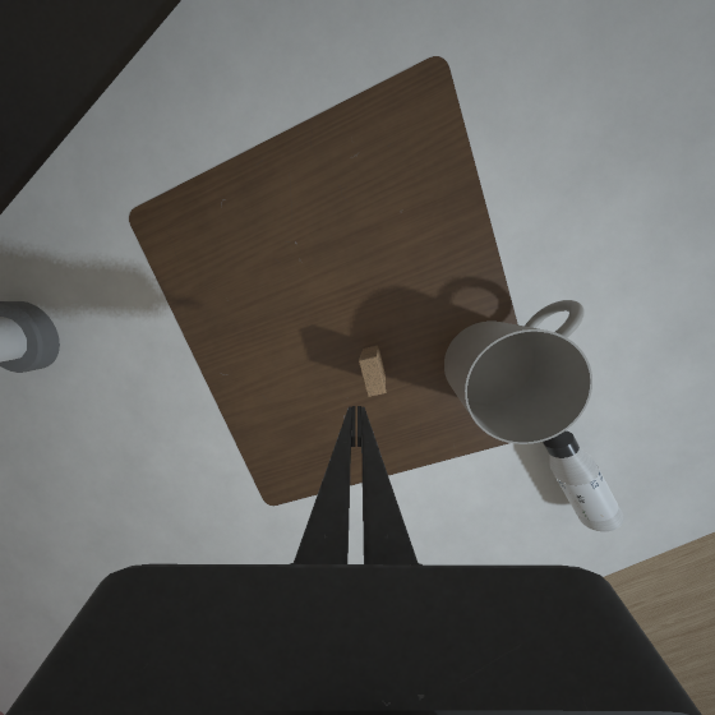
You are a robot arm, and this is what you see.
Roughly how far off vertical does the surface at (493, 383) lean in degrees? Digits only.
90

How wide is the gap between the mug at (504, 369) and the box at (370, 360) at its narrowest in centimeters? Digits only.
7

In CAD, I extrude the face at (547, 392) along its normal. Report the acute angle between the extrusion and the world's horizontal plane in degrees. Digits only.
1

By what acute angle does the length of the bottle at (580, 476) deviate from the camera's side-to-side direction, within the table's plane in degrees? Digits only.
58

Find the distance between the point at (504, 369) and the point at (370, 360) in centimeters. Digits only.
16

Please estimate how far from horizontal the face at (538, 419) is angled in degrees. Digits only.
89

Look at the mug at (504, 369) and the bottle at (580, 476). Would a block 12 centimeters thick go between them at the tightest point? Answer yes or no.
No.

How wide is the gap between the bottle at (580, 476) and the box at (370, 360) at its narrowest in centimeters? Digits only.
19

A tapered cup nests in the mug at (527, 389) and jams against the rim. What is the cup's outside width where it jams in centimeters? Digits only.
9

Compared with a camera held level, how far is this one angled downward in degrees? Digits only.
77

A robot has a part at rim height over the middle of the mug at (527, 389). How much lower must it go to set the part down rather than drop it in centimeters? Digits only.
8

